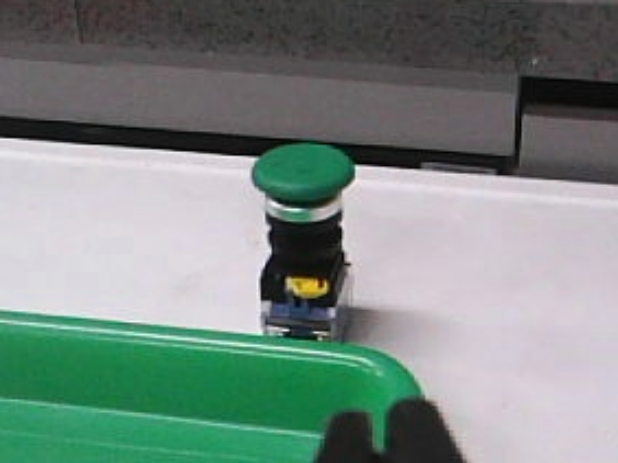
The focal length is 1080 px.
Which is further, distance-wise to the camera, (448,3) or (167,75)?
(167,75)

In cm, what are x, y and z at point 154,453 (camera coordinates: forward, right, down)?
(37.9, -5.3, 7.6)

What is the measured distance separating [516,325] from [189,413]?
0.137m

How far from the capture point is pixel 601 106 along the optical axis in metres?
0.531

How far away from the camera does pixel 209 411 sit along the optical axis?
39.1cm

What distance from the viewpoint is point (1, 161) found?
58.2cm

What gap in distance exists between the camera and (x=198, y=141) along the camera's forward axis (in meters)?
0.591

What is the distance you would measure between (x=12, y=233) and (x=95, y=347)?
14.0cm

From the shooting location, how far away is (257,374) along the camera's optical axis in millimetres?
385

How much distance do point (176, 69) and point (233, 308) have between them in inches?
6.57

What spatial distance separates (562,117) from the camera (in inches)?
21.00

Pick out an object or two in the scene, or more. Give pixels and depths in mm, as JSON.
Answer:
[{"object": "green button", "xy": [301, 242], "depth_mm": 399}]

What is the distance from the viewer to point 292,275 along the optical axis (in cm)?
40.5

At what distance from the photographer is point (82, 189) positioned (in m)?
0.550

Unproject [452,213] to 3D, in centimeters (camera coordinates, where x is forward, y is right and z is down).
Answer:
(51.7, 6.9, -0.8)

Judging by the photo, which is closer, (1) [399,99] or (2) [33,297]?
(2) [33,297]

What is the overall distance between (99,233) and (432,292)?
0.162m

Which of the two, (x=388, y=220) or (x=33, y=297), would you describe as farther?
(x=388, y=220)
